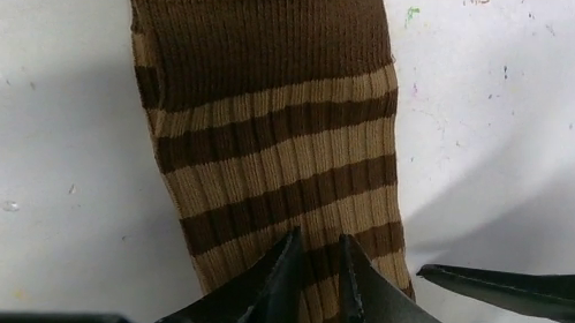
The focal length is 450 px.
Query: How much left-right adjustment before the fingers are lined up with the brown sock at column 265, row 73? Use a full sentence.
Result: In the left-right direction, the brown sock at column 265, row 73 is displaced from the claw by 1.4 centimetres left.
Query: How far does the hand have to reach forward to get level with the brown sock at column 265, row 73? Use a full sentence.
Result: Looking down the gripper's axis, the fingertips are behind the brown sock at column 265, row 73 by 2.3 centimetres.
